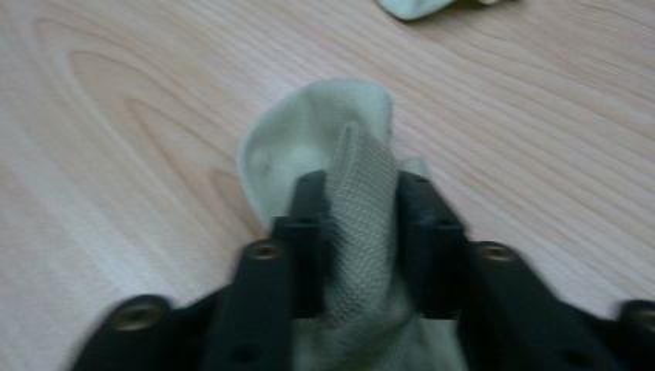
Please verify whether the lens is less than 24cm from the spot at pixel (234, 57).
yes
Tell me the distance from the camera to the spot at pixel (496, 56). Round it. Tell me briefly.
Its depth is about 15cm.
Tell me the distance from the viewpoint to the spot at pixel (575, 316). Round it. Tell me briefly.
5cm or so.
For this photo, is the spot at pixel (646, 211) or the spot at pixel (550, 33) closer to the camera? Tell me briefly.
That's the spot at pixel (646, 211).
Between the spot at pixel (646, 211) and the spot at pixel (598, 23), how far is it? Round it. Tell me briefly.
That's roughly 10cm.
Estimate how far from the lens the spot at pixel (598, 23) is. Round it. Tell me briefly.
The depth is 16cm.
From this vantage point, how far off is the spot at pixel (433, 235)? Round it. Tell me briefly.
Somewhere near 7cm.
